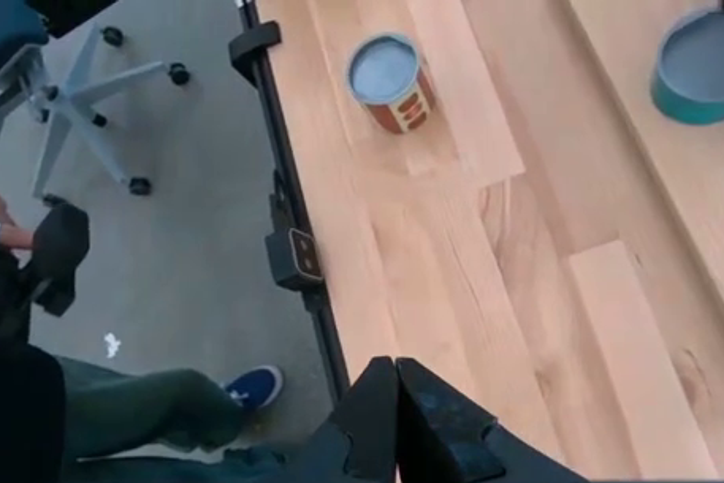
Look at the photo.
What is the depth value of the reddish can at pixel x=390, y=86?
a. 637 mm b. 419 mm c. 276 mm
b
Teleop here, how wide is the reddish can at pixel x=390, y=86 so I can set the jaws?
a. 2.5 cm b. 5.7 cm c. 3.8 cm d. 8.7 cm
b
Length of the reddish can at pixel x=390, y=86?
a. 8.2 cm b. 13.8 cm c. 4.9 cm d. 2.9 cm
a
